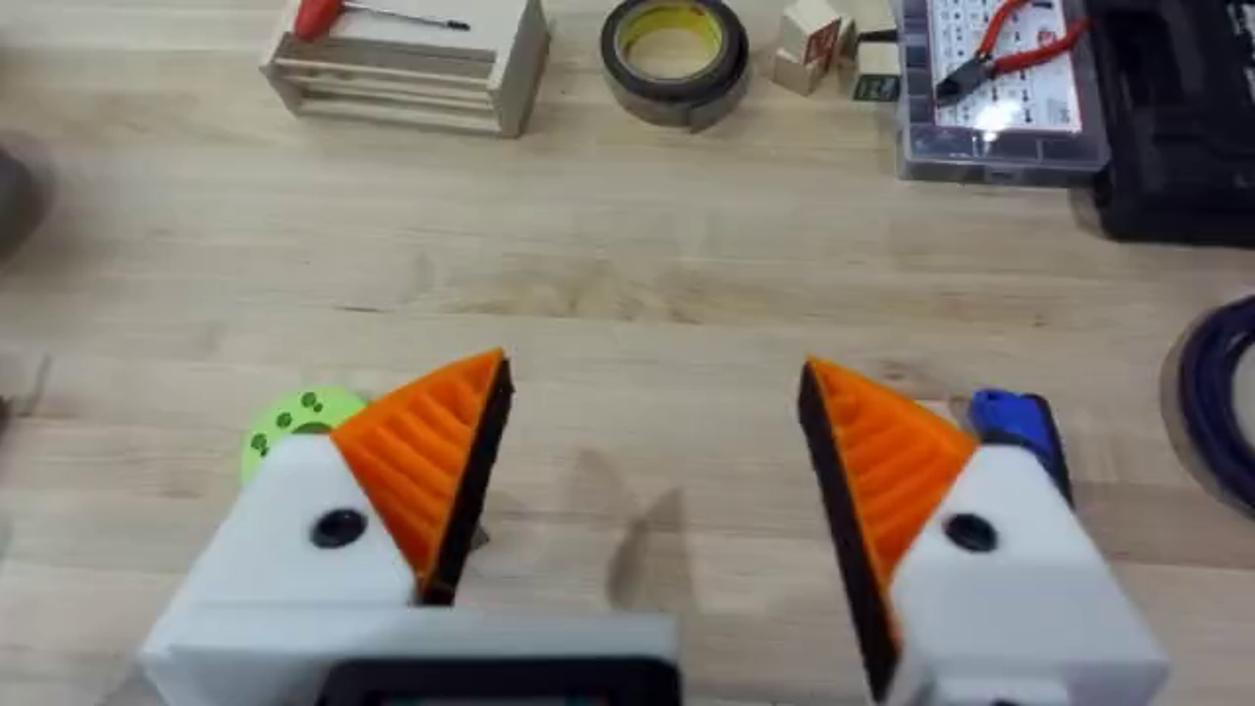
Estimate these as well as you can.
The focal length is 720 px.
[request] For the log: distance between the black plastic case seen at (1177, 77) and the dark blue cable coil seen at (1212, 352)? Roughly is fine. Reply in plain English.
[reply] Around 0.18 m.
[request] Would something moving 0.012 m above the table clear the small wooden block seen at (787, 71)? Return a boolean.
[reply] False
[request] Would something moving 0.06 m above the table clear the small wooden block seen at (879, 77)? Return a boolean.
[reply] True
